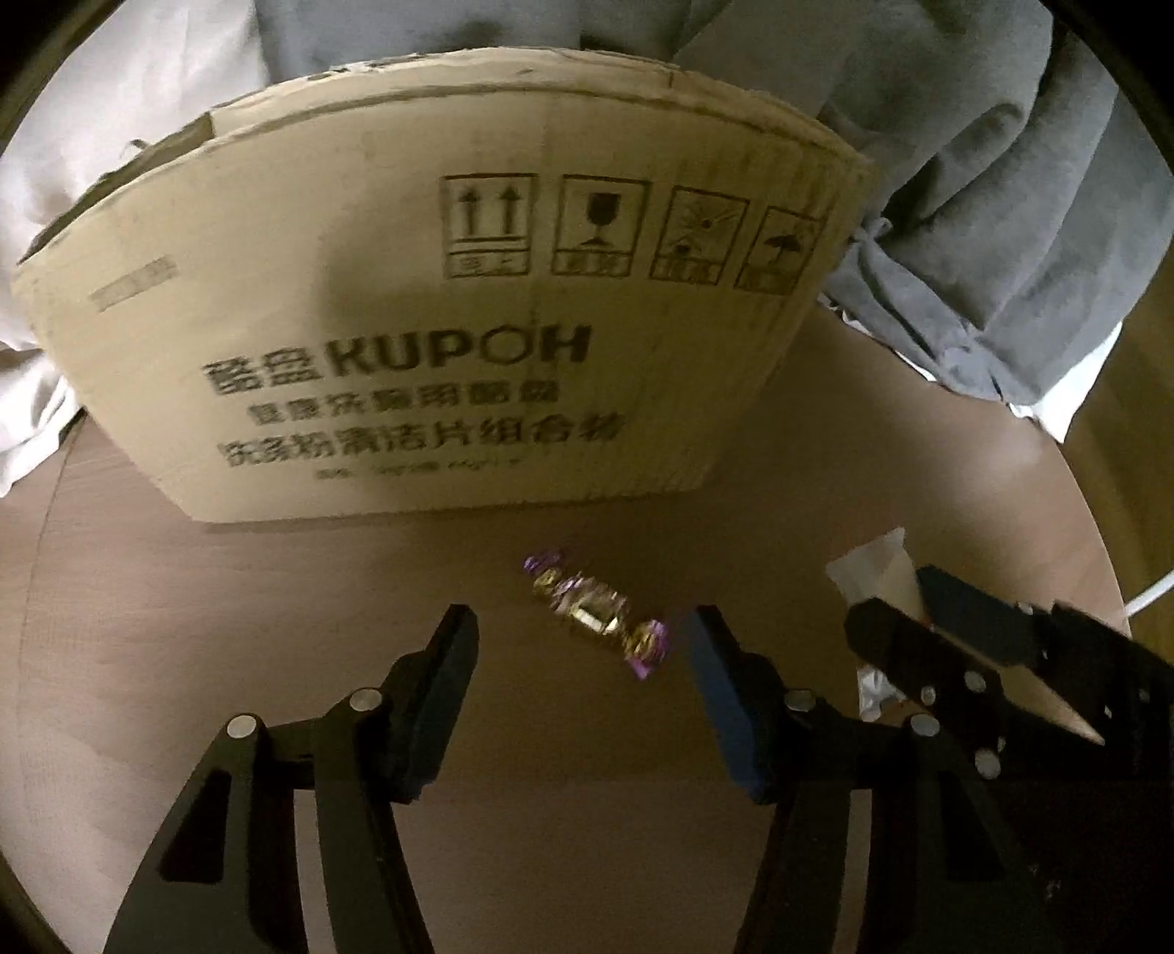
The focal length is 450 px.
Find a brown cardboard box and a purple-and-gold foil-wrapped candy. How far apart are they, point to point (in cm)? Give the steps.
Brown cardboard box: at (475, 276), depth: about 8.3 cm
Purple-and-gold foil-wrapped candy: at (585, 601), depth: about 14.4 cm
Difference in the image plane: about 8.2 cm
Depth difference = 14.4 - 8.3 = 6.1 cm
Total distance = sqrt(difference in the image plane^2 + depth difference^2) = sqrt(8.2^2 + 6.1^2) = 10.2 cm
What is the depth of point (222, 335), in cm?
7.7
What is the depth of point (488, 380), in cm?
11.1
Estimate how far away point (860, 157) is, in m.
0.061
